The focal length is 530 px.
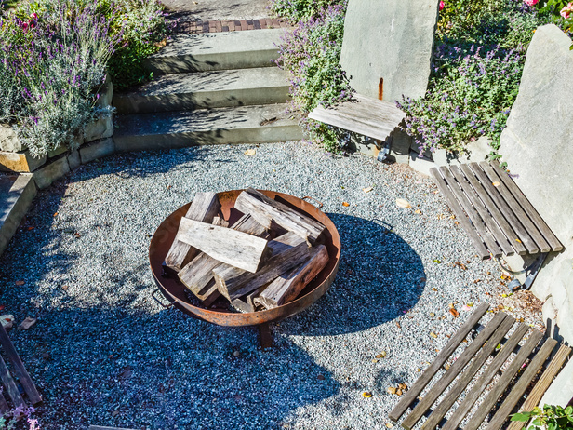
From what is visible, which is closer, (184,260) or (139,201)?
(184,260)

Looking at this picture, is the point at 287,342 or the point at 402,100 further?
the point at 402,100

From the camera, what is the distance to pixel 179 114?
649 cm

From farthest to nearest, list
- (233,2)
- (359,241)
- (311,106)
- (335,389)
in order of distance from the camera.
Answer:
(233,2) → (311,106) → (359,241) → (335,389)

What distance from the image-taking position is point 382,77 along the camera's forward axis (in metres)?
5.86

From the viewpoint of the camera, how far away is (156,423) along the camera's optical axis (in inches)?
146

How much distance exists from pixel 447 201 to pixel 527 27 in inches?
93.8

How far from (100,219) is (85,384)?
6.37ft

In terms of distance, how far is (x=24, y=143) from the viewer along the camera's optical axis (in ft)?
17.6

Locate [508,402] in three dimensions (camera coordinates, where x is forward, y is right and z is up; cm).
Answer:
(381, 155, -133)

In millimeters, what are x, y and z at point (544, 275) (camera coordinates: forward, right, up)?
(4651, 2163, -524)

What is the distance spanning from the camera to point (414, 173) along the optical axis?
6.02 m

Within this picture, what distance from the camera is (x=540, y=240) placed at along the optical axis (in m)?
4.44

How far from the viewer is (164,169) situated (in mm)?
5983

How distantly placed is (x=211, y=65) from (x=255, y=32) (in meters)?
0.79

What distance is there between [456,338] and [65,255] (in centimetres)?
360

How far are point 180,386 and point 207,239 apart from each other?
1164 mm

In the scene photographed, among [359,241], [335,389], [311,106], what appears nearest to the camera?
[335,389]

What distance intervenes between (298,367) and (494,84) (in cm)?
341

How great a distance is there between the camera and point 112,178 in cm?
584

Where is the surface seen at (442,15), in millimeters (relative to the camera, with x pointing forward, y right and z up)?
(6196, 1715, 2213)

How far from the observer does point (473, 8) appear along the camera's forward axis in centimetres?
630

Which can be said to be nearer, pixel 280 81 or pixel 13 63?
pixel 13 63
